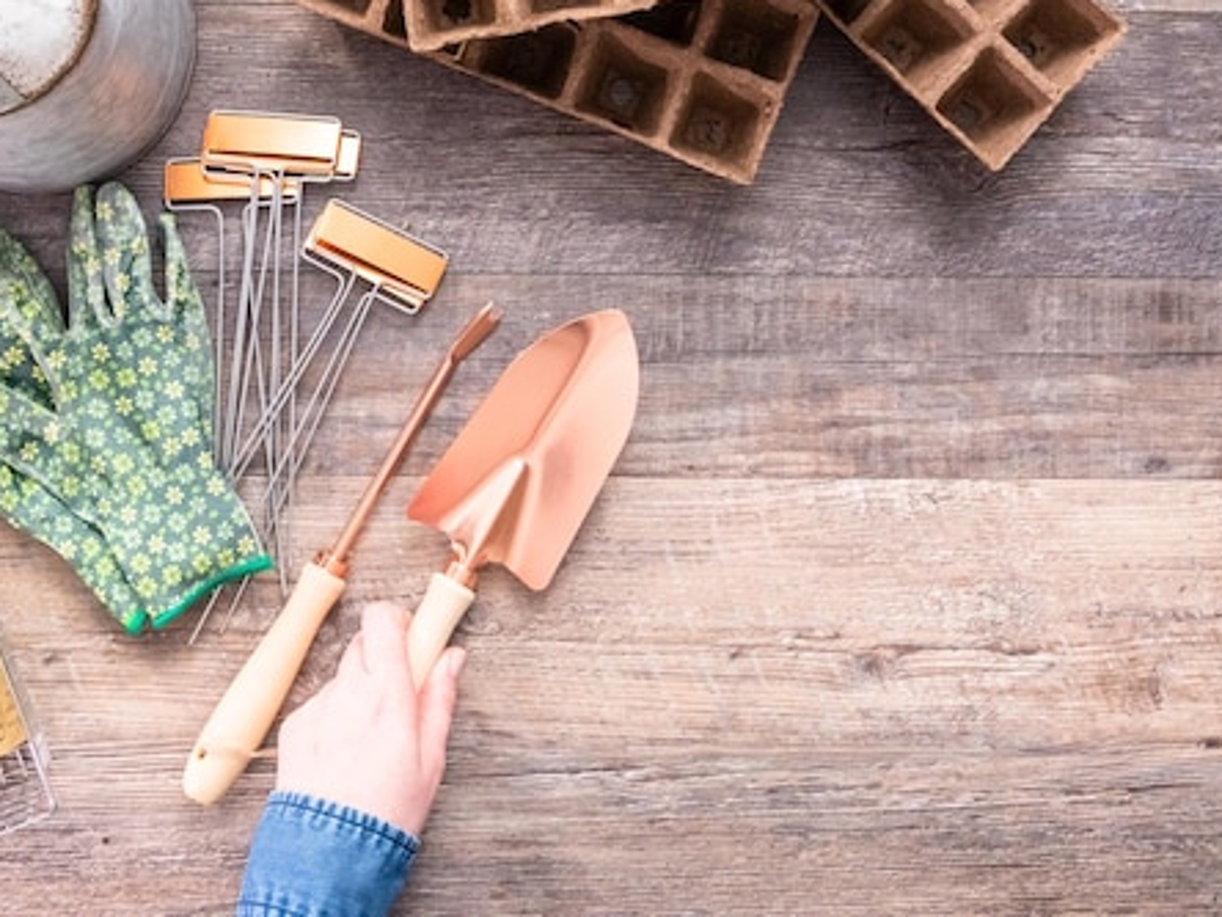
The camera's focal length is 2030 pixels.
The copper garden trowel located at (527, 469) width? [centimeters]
around 7.7 centimeters
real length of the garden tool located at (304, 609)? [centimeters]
around 29.2 centimeters
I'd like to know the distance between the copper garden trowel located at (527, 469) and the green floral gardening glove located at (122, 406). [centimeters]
around 21.2 centimeters
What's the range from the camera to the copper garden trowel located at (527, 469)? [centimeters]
around 104.6 centimeters
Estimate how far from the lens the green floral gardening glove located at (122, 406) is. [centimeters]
around 105.1 centimeters
